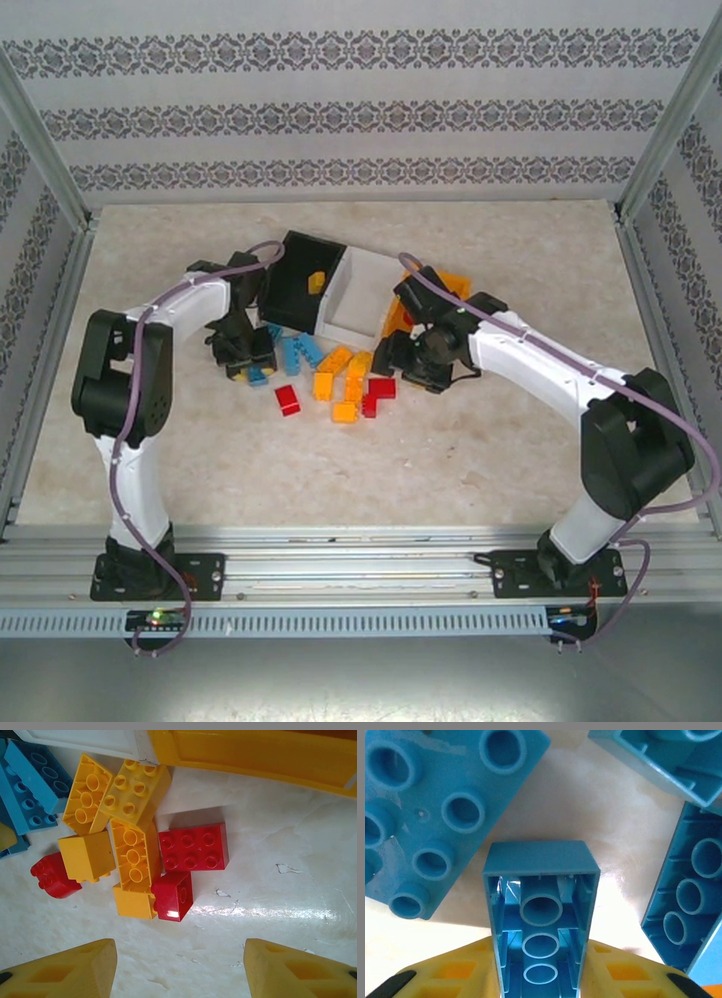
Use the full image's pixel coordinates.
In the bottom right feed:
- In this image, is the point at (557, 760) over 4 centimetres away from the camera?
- yes
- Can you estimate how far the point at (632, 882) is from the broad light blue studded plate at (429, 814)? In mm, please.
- 81 millimetres
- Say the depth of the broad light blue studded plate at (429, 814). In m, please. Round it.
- 0.05 metres
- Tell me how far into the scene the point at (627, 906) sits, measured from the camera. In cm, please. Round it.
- 10 centimetres
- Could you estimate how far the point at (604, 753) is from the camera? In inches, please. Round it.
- 3 inches
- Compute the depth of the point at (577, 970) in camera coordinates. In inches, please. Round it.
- 3 inches
